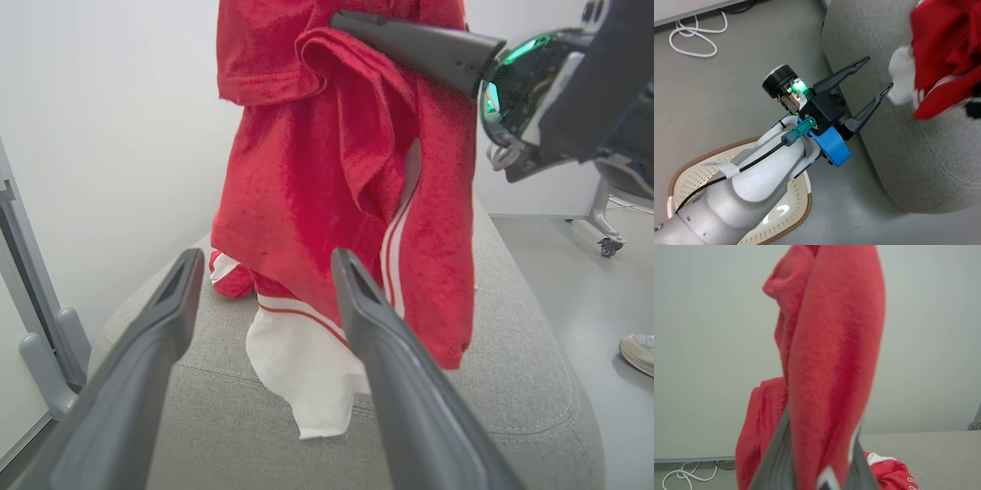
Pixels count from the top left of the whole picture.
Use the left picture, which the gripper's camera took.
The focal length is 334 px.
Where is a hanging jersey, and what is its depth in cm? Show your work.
Position in the image: (319, 170)
Endpoints: (214, 217), (472, 220)
Span in the image = sqrt((472 - 214)^2 + (220 - 217)^2) = 258 px
True span ≈ 15.7 cm
Distance = focal length * true span / span in the image = 334 * 15.7 / 258 = 20.3 cm
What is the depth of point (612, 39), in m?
0.095
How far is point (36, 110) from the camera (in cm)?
56.2
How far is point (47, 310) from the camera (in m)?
0.613
